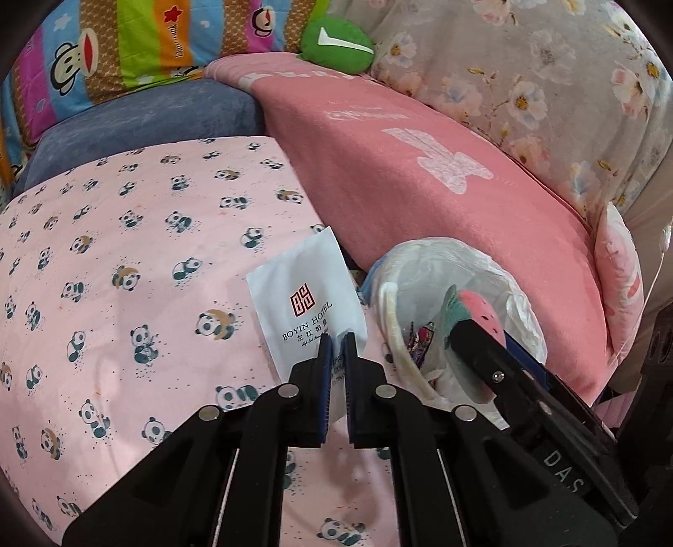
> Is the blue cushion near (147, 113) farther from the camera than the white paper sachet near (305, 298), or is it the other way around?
It would be the blue cushion.
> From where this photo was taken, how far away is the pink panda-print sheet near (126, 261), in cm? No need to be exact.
Estimated at 21cm.
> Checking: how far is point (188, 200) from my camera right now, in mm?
281mm from the camera.
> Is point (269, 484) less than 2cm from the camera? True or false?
False
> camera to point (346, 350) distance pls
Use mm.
Its depth is about 106mm.
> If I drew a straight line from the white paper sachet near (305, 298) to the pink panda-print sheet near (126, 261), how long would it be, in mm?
Roughly 217mm in a straight line.
